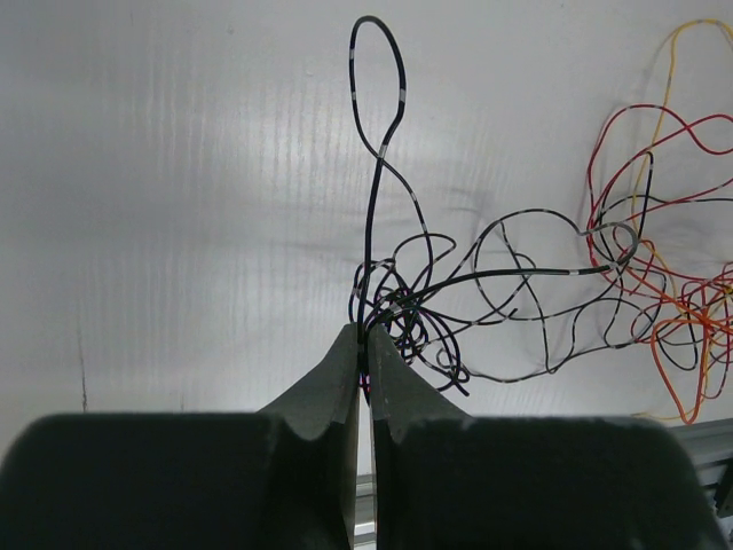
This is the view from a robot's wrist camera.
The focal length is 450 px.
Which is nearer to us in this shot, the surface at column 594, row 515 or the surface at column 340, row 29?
Going with the surface at column 594, row 515.
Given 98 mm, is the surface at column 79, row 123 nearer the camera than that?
No.
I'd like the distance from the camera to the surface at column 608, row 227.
The surface at column 608, row 227 sits about 275 mm away.
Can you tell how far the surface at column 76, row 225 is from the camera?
Its depth is about 188 mm.
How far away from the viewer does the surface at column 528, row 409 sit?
314 mm.
